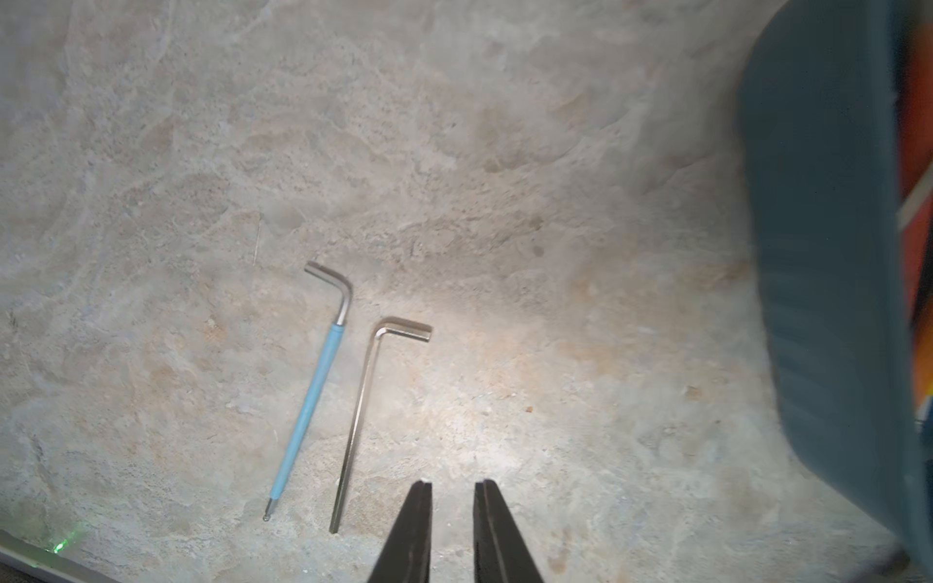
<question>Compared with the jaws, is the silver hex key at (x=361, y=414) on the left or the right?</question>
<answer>left</answer>
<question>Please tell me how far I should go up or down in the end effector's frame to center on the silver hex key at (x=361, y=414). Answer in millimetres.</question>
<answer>down 47 mm</answer>
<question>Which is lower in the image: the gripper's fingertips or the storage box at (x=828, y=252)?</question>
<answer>the gripper's fingertips</answer>
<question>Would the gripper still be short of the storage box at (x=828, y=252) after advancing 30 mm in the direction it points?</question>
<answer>yes</answer>
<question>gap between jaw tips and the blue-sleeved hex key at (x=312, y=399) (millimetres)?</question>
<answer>approx. 120 mm</answer>
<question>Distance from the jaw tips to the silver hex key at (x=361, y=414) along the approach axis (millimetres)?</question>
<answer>approx. 76 mm</answer>
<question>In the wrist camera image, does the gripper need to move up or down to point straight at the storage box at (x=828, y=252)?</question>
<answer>up</answer>
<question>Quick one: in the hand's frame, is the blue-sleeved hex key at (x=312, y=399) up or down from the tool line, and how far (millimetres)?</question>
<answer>down 40 mm</answer>
